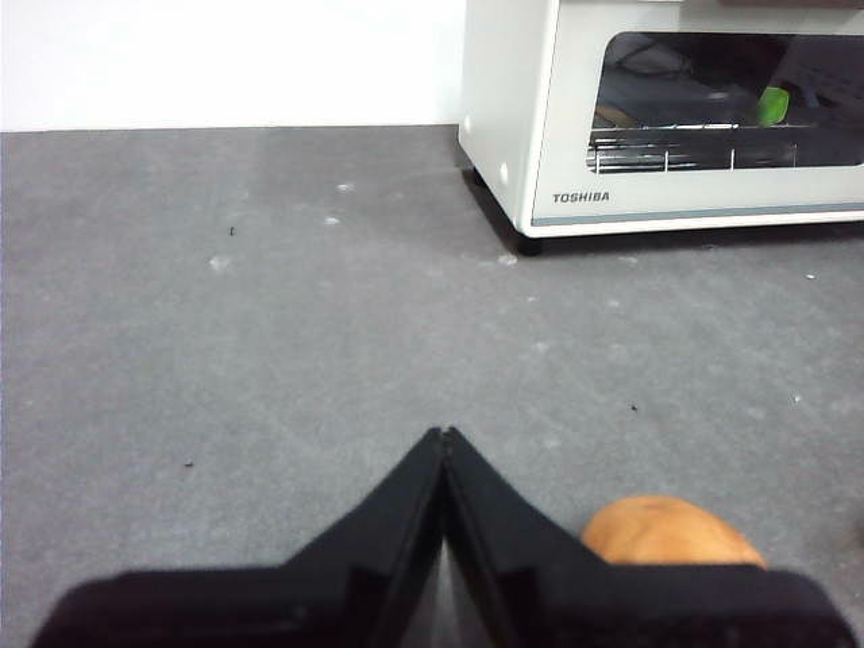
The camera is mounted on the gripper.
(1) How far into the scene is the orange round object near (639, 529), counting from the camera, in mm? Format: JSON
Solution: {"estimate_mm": 194}
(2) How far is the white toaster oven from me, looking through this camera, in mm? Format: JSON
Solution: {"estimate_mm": 390}
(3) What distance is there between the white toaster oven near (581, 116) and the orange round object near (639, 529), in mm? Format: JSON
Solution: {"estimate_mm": 279}
